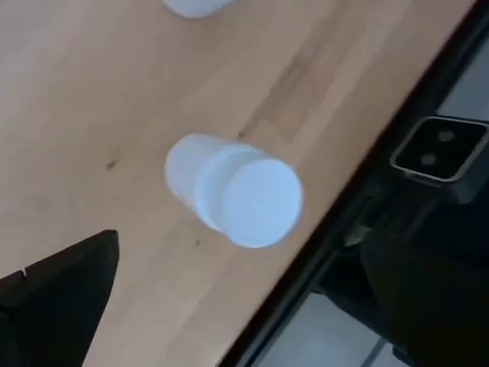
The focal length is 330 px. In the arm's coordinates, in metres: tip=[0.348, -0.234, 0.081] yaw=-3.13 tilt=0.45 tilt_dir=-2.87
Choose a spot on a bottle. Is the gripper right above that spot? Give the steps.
Bottle: at (235, 191)
Where the gripper would land: (155, 190)
Offset right in the picture ≈ 0.008 m
Offset up in the picture ≈ 0.015 m
Picture right, in the arm's axes = (cos(yaw), sin(yaw)) = (cos(-3.13), sin(-3.13)) = (-1.000, -0.012)
Picture up, in the arm's axes = (-sin(yaw), cos(yaw)) = (0.012, -1.000)
Move = offset right · picture right + offset up · picture up = 0.008 · (-1.000, -0.012) + 0.015 · (0.012, -1.000) = (-0.008, -0.015) m
Goal = tip + move = (0.348, -0.234) + (-0.008, -0.015) = (0.340, -0.249) m
Length of the move = √((-0.008)² + (-0.015)²) = 0.017 m
Lined up (within 0.02 m)? 0.017 < 0.02, so yes
